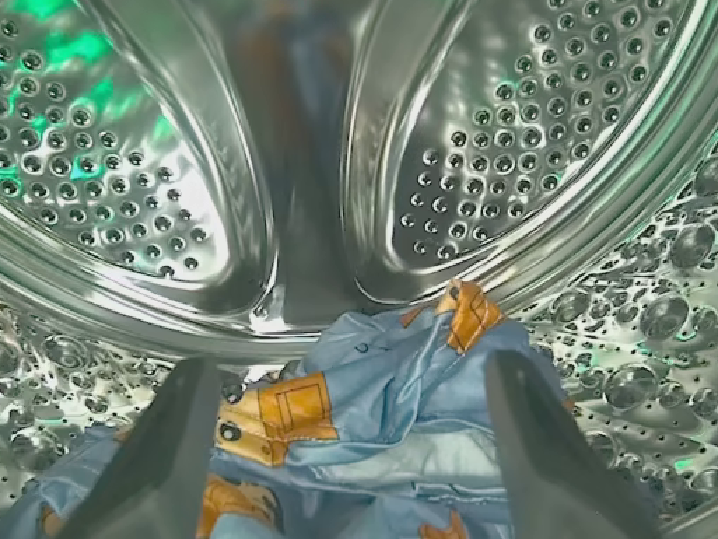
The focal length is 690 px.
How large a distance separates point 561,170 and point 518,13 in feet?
0.307

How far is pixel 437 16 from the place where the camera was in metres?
0.351

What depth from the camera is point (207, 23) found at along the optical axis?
32.8cm

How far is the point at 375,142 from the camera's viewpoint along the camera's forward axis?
374mm

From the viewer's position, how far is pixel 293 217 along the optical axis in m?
0.387

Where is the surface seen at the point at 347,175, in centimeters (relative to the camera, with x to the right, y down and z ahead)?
(-0.7, -5.1, 37.9)

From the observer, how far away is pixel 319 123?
358mm

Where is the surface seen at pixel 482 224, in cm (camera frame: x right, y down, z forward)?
(7.2, -2.6, 41.8)

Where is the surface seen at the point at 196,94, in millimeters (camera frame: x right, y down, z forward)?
(-83, -88, 351)

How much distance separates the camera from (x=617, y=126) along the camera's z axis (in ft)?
1.298

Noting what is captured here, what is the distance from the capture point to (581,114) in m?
0.392

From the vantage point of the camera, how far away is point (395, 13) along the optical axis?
339 mm

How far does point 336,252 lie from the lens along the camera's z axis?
0.402 metres
